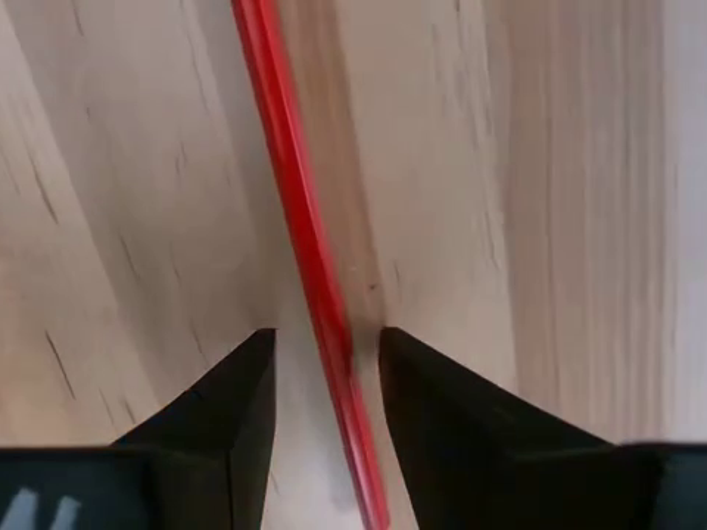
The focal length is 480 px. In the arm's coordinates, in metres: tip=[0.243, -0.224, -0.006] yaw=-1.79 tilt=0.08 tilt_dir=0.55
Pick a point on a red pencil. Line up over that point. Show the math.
Red pencil: pixel (302, 251)
Going straight down, the gripper lands at: (334, 343)
Offset right in the image ≈ -0.008 m
Offset up in the image ≈ 0.023 m
Image right, in the arm's axes = (cos(yaw), sin(yaw)) = (cos(-1.79), sin(-1.79)) = (-0.217, -0.976)
Image up, in the arm's axes = (-sin(yaw), cos(yaw)) = (0.976, -0.217)
Move = offset right * image right + offset up * image up = -0.008 * (-0.217, -0.976) + 0.023 * (0.976, -0.217) = (0.024, 0.003) m
Goal = tip + move = (0.243, -0.224) + (0.024, 0.003) = (0.267, -0.221) m
Length of the move = sqrt(0.024^2 + 0.003^2) = 0.024 m
Lined up before the move (within 0.02 m)? 0.024 >= 0.02, so no
